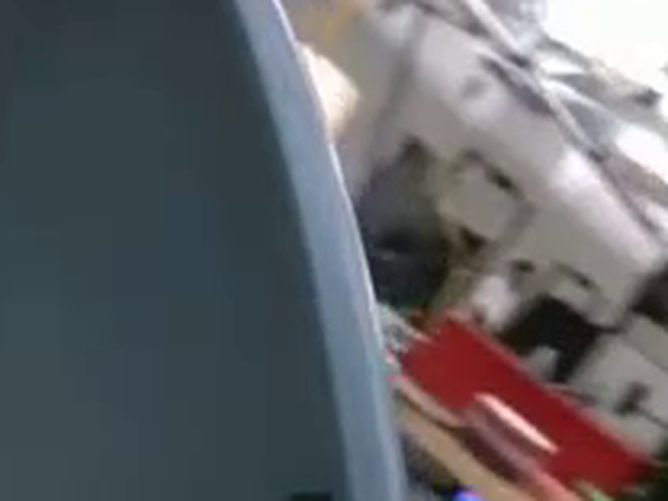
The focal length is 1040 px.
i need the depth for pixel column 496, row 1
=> about 5.18 metres
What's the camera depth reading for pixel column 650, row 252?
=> about 5.08 metres
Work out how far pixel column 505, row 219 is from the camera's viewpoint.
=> about 5.19 metres
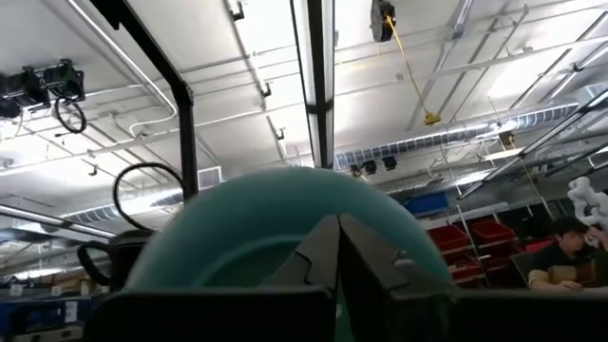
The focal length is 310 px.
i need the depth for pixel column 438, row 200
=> about 3.71 metres
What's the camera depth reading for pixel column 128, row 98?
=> about 2.68 metres
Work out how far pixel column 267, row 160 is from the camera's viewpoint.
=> about 4.18 metres
